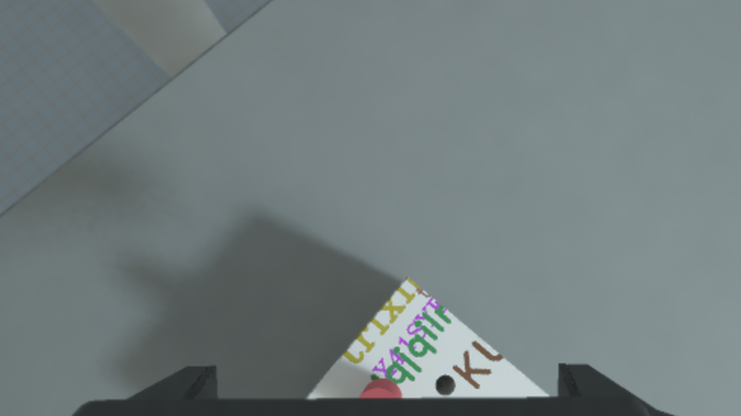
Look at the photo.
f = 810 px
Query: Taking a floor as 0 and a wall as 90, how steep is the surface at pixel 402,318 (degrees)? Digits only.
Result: 0
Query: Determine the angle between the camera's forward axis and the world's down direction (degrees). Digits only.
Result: 8
